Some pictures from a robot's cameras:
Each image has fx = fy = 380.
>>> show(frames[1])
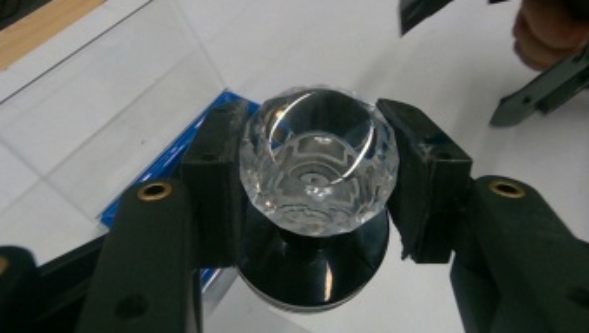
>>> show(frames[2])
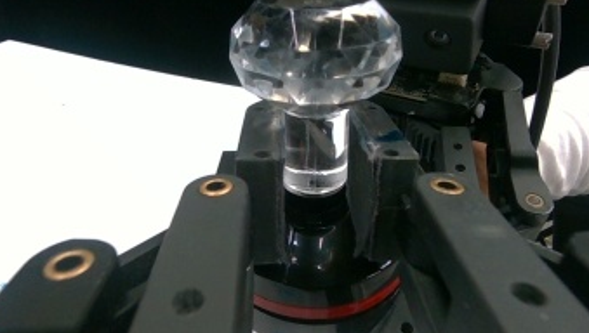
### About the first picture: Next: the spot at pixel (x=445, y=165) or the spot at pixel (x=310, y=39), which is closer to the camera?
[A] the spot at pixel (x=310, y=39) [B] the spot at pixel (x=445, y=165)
[B] the spot at pixel (x=445, y=165)

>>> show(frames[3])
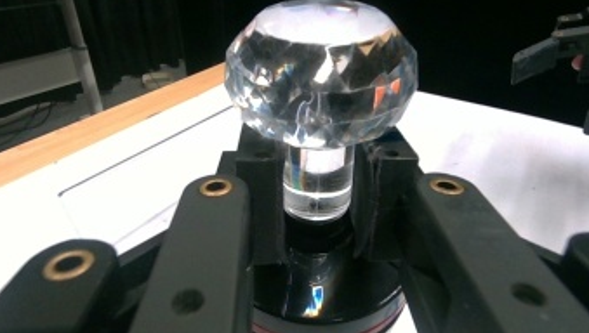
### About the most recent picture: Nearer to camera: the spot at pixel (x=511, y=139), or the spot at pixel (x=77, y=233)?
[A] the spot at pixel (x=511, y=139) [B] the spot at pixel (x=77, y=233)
[B] the spot at pixel (x=77, y=233)

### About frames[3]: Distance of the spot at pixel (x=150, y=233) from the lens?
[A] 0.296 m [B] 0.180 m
[A] 0.296 m

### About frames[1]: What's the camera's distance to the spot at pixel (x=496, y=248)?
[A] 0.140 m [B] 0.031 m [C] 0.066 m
[C] 0.066 m

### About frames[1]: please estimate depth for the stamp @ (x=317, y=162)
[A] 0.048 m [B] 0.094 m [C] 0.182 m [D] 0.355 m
[B] 0.094 m

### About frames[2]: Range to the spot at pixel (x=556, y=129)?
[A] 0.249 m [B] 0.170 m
[A] 0.249 m

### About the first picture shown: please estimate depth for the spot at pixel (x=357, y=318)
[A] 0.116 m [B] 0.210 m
[B] 0.210 m

